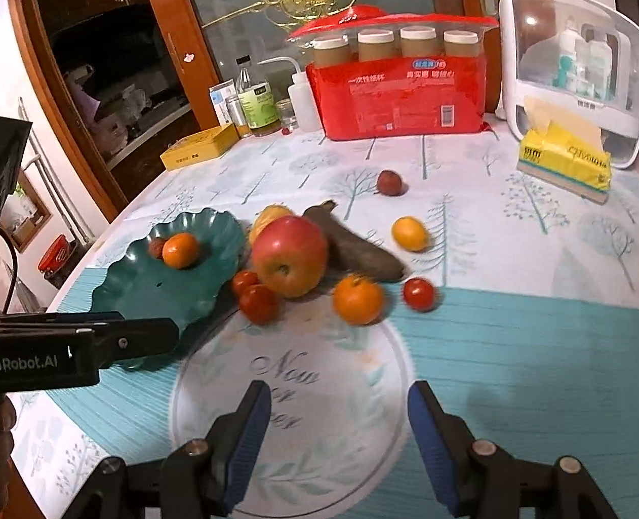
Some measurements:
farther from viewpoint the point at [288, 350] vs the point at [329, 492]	The point at [288, 350].
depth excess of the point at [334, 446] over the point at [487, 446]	11.1 cm.
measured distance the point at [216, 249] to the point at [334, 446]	26.6 cm.
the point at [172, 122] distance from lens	153.8 cm.
